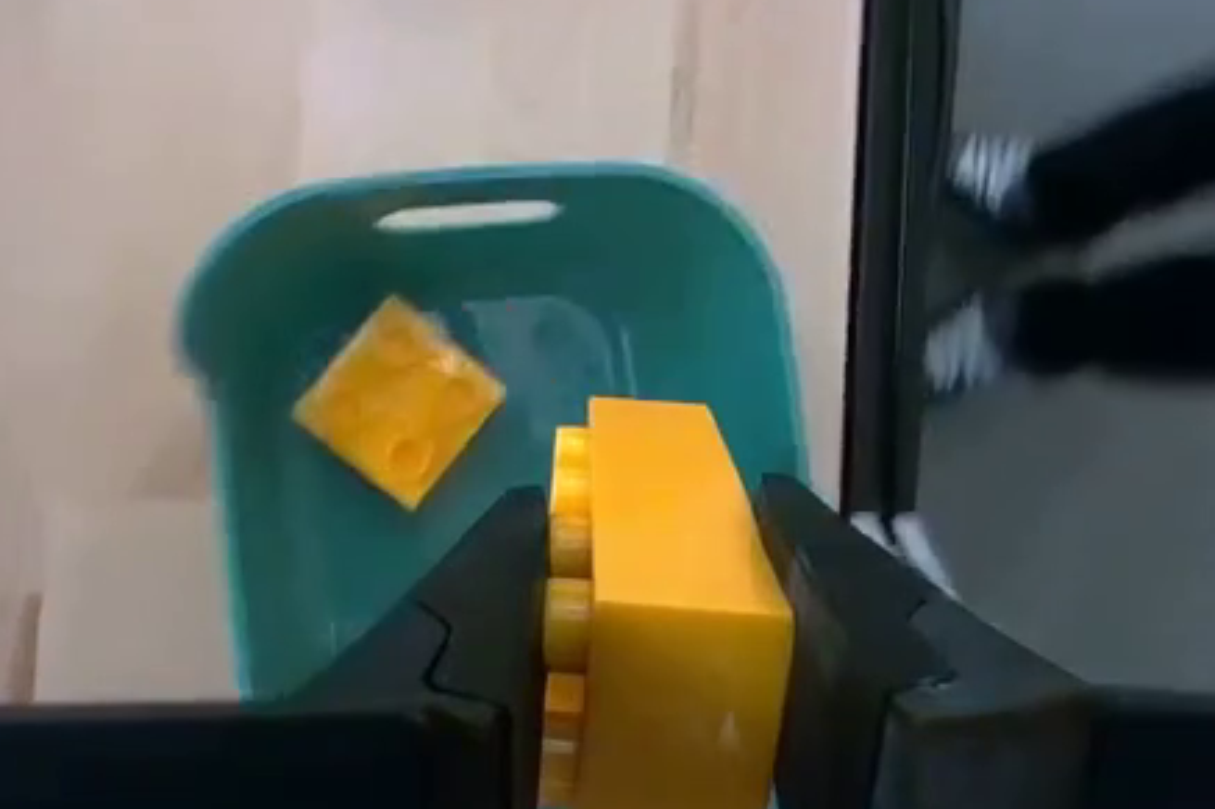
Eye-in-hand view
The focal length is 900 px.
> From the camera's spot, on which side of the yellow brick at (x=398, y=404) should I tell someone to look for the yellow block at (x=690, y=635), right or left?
right
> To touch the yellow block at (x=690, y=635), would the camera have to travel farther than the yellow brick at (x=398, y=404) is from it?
no
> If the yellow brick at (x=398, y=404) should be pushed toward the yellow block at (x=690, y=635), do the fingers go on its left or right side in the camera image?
left
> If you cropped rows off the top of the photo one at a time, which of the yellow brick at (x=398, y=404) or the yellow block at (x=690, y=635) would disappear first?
the yellow brick
